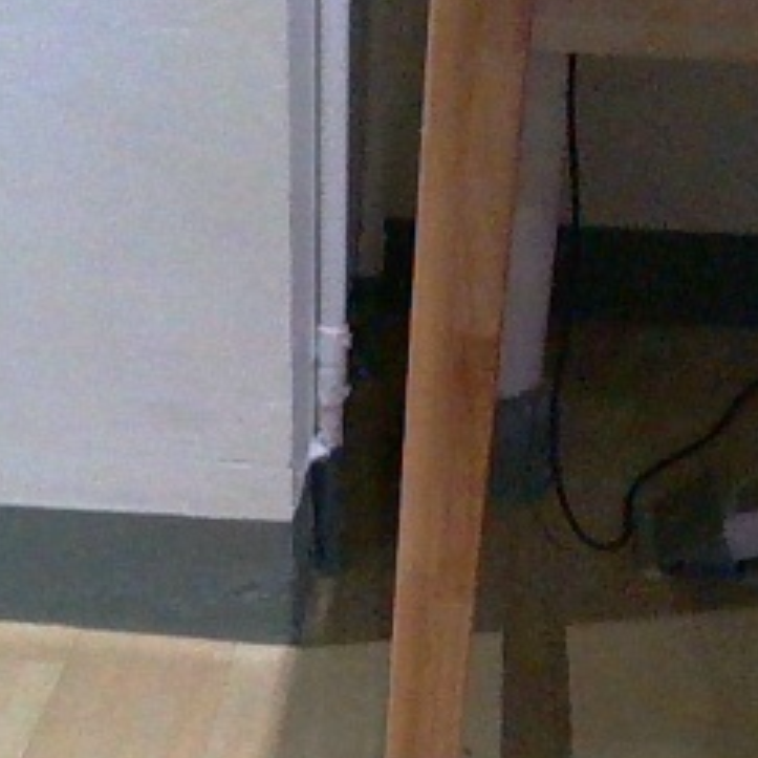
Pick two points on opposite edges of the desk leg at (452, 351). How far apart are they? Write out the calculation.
True size ≈ 3.7 cm
Edges: (411, 348), (498, 355)
Size in pixels = sqrt((498 - 411)^2 + (355 - 348)^2) = 87 px
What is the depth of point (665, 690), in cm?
93.8
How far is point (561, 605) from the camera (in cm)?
102.3
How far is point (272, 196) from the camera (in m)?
0.799
